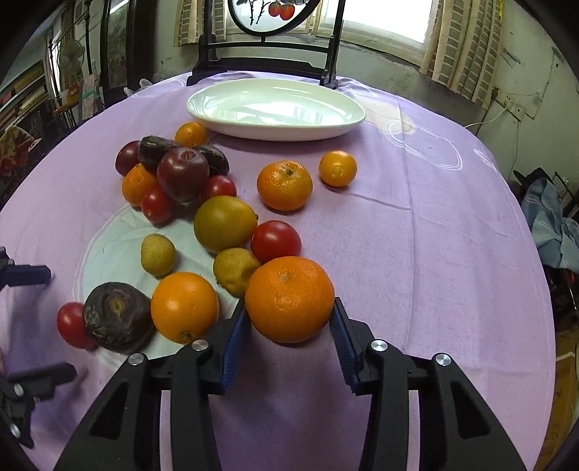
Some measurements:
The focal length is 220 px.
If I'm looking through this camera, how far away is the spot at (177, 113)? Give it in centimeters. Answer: Approximately 28.4 cm
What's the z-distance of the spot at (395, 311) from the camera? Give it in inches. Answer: Approximately 5.2 in
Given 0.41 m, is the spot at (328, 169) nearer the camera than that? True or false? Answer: True
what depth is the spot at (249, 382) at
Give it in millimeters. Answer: Approximately 101 mm
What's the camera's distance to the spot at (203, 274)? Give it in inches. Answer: Approximately 5.4 in
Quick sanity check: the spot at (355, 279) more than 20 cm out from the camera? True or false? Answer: False
